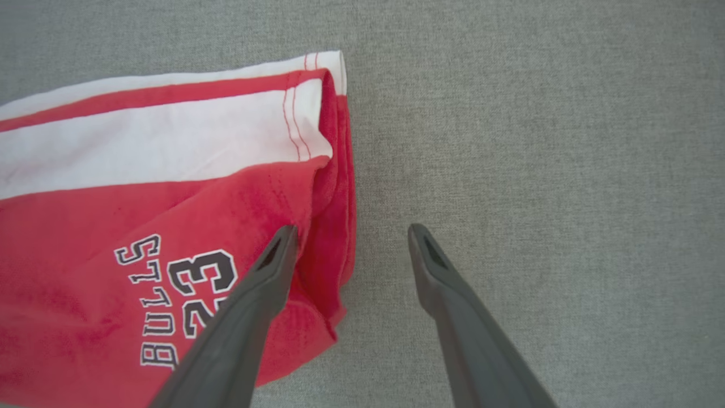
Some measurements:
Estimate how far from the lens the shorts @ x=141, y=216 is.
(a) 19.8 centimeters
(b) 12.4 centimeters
(b)
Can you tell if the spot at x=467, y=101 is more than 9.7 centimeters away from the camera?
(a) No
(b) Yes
(b)
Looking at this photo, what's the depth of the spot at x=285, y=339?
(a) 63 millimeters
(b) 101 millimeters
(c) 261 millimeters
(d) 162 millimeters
(b)
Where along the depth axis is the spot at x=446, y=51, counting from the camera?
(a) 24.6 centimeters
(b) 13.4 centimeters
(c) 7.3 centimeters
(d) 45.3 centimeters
(b)
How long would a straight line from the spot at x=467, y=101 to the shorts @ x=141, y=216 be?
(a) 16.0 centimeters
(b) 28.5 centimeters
(a)
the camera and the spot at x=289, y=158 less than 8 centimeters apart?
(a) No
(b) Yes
(a)
